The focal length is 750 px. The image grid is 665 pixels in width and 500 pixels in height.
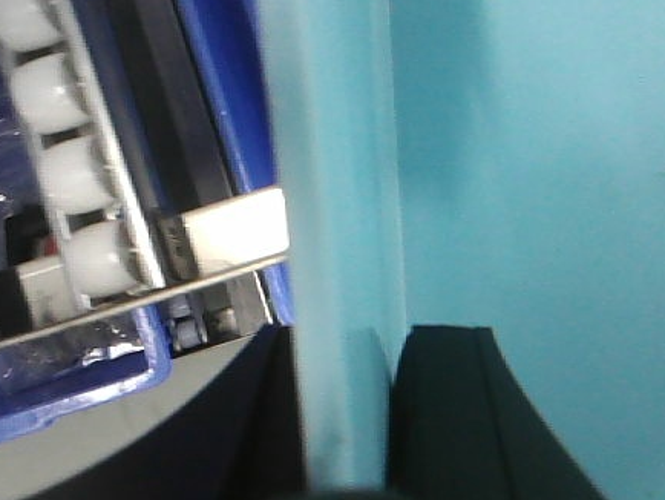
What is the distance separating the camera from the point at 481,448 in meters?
0.084

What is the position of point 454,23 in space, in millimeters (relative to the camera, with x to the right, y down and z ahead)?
(29, -55, 179)

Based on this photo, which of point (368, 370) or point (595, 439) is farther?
point (595, 439)

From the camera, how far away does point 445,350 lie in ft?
0.349

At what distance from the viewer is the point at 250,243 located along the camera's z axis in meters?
0.331

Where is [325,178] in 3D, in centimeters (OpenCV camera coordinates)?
(-0.1, -0.9, 9.9)

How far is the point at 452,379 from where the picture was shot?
9.9cm

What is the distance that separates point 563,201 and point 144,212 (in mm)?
187

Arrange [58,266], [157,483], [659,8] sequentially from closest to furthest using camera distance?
[157,483], [659,8], [58,266]

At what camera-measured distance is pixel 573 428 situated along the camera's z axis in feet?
0.599

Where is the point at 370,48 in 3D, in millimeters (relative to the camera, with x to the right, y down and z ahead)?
(8, -42, 155)

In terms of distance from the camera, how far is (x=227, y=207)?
0.332m

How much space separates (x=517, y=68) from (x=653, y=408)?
0.087m

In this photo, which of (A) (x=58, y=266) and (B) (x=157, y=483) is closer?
(B) (x=157, y=483)

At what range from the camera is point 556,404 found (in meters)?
0.184

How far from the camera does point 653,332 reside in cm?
17.9

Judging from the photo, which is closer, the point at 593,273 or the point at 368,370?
the point at 368,370

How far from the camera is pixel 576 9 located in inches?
6.98

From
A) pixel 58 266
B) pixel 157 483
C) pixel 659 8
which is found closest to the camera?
pixel 157 483

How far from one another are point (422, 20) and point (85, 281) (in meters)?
0.191

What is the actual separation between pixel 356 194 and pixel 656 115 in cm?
9.4

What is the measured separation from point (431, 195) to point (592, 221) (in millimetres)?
39

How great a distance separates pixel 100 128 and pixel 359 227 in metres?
0.213
